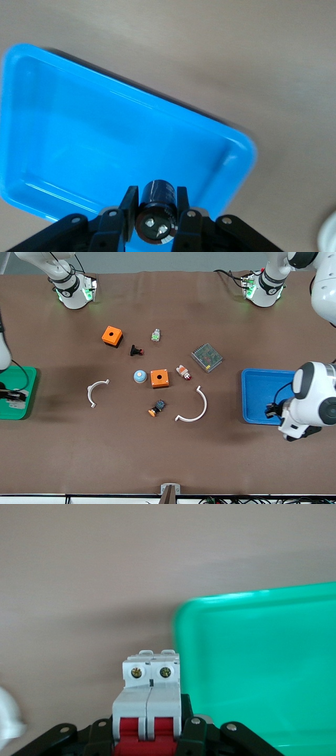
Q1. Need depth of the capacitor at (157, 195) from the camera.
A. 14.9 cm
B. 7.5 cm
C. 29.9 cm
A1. A

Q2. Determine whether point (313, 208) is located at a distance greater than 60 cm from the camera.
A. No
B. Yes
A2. A

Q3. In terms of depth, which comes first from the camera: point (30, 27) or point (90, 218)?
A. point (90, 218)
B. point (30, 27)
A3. B

